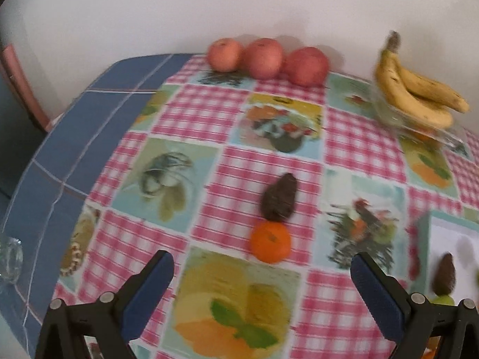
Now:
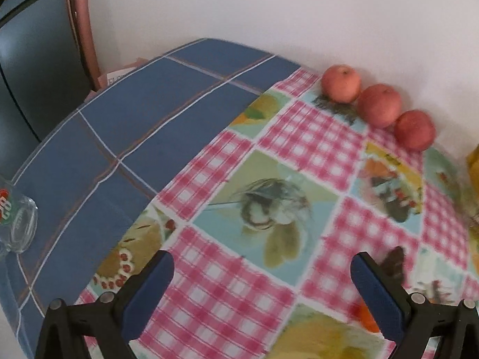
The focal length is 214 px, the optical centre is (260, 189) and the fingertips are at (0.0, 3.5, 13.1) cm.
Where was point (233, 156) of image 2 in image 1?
[134, 148]
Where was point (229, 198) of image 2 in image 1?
[133, 180]
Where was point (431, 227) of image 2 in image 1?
[338, 147]
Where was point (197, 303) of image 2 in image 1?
[119, 265]
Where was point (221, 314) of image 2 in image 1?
[136, 268]
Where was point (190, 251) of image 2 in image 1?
[111, 227]
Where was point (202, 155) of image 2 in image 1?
[113, 156]
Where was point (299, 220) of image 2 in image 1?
[185, 178]
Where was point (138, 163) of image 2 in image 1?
[75, 179]
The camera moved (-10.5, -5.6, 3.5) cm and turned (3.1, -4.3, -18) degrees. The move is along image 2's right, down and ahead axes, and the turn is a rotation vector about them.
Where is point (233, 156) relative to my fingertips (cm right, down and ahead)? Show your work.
In image 1: (134, 148)
Lens distortion: too large to triangulate
Estimated depth ≈ 24.4 cm
Right of the camera = (x - centre x) * depth / focal length = (233 - 260) * 24.4 / 214 = -3.1 cm
Down from the camera = (y - centre y) * depth / focal length = (156 - 189) * 24.4 / 214 = -3.8 cm
From the fingertips = (right, down, depth) - fingertips = (-3.1, -3.8, 24.4) - (0.0, 3.5, 13.1) = (-3.1, -7.3, 11.3) cm
Would the fingertips close on that exact spot? no
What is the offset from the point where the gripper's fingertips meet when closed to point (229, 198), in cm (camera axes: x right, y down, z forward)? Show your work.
In image 1: (133, 180)
Lens distortion: too large to triangulate
Estimated depth ≈ 21.6 cm
Right of the camera = (x - centre x) * depth / focal length = (229 - 260) * 21.6 / 214 = -3.1 cm
Down from the camera = (y - centre y) * depth / focal length = (198 - 189) * 21.6 / 214 = 0.9 cm
From the fingertips = (right, down, depth) - fingertips = (-3.1, 0.9, 21.6) - (0.0, 3.5, 13.1) = (-3.1, -2.6, 8.5) cm
Would the fingertips close on that exact spot? no
